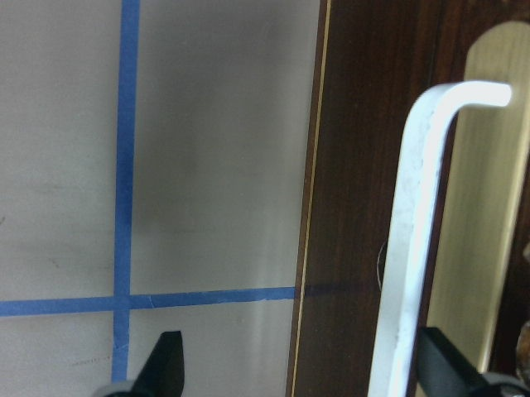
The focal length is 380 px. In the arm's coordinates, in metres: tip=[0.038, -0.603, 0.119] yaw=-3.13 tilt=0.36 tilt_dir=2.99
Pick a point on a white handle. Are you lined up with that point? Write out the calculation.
White handle: pixel (411, 248)
Going straight down, the gripper lands at: (226, 255)
Error right in the picture ~ 0.026 m
Error up in the picture ~ 0.046 m
Picture right, in the arm's axes = (cos(yaw), sin(yaw)) = (cos(-3.13), sin(-3.13)) = (-1.000, -0.012)
Picture up, in the arm's axes = (-sin(yaw), cos(yaw)) = (0.012, -1.000)
Move = error right * picture right + error up * picture up = 0.026 * (-1.000, -0.012) + 0.046 * (0.012, -1.000) = (-0.025, -0.046) m
Target = tip + move = (0.038, -0.603) + (-0.025, -0.046) = (0.013, -0.649) m
Length of the move = sqrt((-0.025)**2 + (-0.046)**2) = 0.052 m
Lined up (within 0.02 m)? 0.052 >= 0.02, so no
